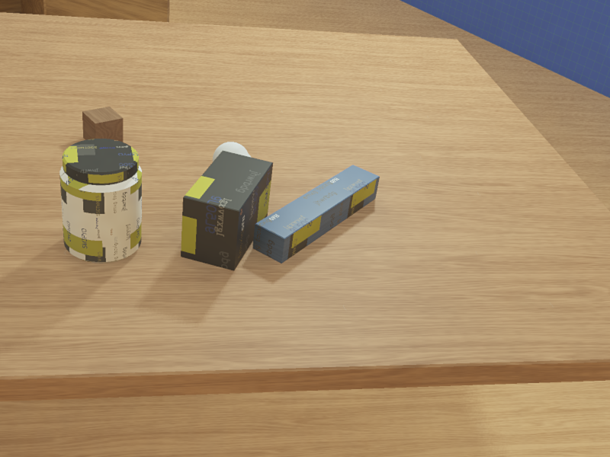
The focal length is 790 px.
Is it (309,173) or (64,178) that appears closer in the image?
(64,178)

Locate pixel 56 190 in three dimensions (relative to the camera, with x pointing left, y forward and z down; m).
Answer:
(0.295, 0.934, -0.046)

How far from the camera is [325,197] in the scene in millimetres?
926

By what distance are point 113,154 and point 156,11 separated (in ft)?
5.508

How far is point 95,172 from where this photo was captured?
0.765 m

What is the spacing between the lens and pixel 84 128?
103.7 cm

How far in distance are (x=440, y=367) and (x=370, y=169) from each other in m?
0.381

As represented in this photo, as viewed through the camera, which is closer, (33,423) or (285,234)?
(285,234)

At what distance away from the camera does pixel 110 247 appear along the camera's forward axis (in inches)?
31.92

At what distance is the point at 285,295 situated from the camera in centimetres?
81.7

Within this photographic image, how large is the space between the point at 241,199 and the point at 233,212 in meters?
0.022

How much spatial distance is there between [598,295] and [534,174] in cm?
27.7

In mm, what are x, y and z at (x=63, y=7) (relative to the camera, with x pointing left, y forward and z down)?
(754, 2466, -690)

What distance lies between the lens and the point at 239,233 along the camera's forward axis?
0.821 m

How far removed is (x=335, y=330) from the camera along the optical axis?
2.560 feet

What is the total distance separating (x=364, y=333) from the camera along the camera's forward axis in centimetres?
78.2

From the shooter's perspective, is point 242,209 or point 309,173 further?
point 309,173
